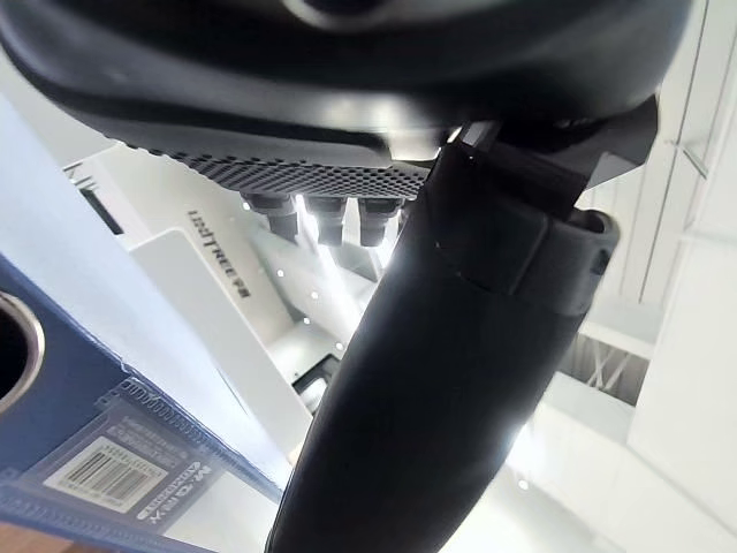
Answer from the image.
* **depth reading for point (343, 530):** 0.064 metres
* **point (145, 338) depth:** 0.123 metres
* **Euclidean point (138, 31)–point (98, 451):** 0.095 metres
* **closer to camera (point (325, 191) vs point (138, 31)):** Point (138, 31)
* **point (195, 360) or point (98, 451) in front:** Point (98, 451)
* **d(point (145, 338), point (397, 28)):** 0.129 metres
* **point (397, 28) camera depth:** 0.037 metres
